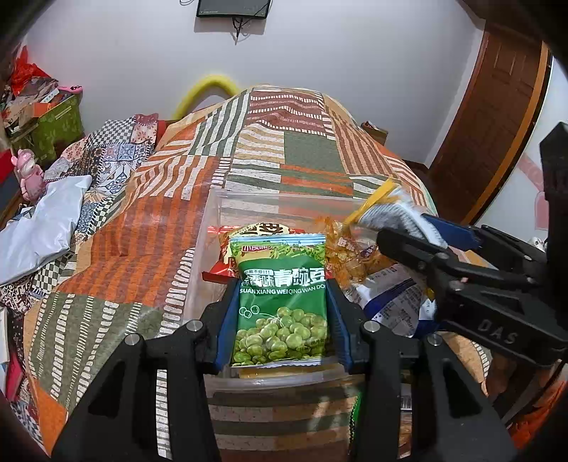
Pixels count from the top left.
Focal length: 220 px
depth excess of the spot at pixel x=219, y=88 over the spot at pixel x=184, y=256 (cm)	90.7
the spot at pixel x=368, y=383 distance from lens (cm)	5.1
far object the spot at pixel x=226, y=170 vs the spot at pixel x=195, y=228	spot at pixel x=226, y=170
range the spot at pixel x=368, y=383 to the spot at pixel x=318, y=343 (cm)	4.6
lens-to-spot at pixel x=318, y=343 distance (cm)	9.5
